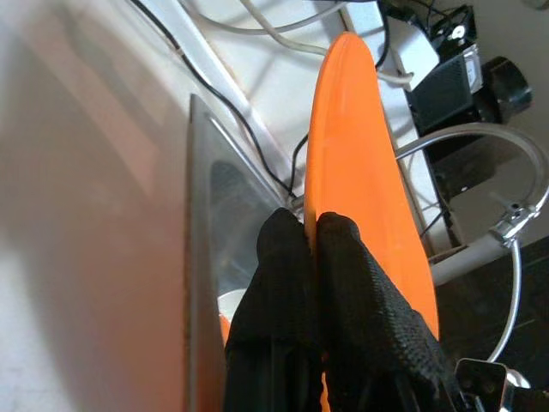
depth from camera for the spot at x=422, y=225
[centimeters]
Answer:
The camera is 71.2 cm from the spot at x=422, y=225.
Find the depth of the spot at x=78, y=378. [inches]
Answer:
Estimated at 4.8 in.
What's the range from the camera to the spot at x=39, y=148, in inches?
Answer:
6.3 in from the camera.
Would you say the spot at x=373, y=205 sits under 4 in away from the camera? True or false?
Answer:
false
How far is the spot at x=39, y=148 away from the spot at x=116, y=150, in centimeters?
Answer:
Best guess: 5.7 cm.
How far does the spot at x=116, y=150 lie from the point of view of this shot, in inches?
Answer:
Roughly 8.5 in from the viewpoint.
